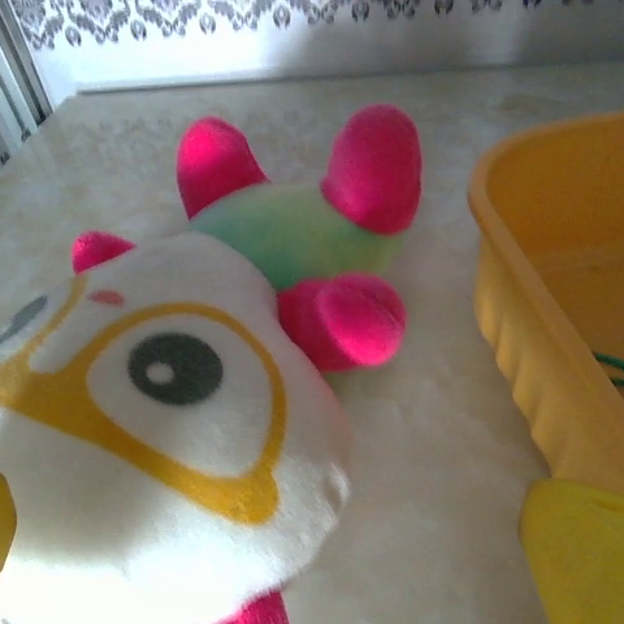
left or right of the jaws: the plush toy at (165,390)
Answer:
left
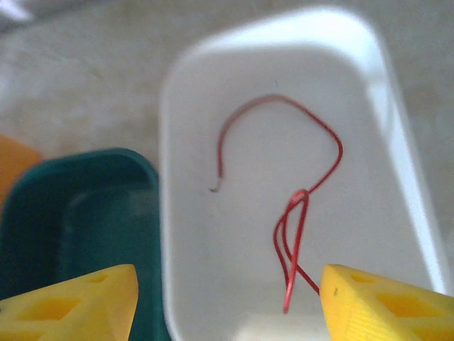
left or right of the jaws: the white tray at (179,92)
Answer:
left
